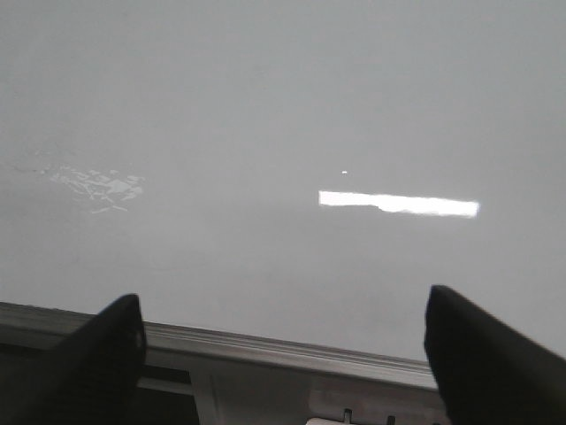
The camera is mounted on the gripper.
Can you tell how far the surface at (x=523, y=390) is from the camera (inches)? ~2.9 inches.
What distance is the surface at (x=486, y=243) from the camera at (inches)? ~11.9 inches.
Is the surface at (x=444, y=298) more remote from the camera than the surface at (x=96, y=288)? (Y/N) N.
